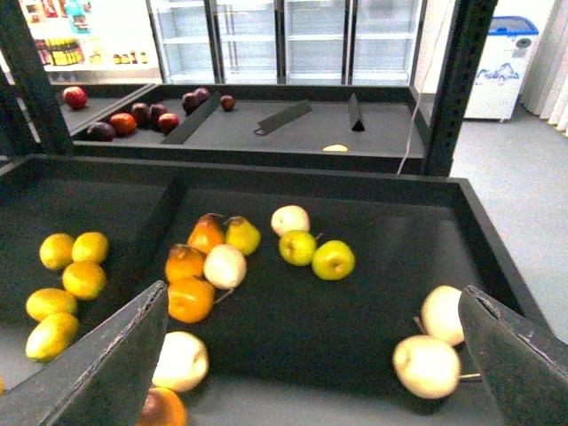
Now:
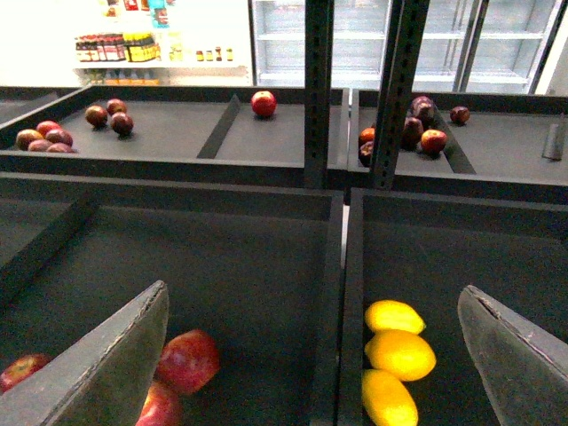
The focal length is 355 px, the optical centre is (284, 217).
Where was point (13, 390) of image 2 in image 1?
on the gripper
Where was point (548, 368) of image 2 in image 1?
on the gripper
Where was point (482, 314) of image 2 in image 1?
on the gripper
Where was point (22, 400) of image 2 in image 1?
on the gripper
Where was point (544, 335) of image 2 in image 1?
on the gripper
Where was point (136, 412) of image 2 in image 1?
on the gripper
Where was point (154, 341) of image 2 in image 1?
on the gripper
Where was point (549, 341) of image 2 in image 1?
on the gripper
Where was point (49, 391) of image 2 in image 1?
on the gripper
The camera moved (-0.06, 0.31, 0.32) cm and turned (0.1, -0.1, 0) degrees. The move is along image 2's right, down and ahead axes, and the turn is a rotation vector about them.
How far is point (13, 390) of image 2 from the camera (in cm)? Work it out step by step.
Match in image 1: it moves with the camera, so can't triangulate
Estimated depth ≈ 6.2 cm
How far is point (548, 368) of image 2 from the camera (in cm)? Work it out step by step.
Match in image 1: it moves with the camera, so can't triangulate
Estimated depth ≈ 7.0 cm
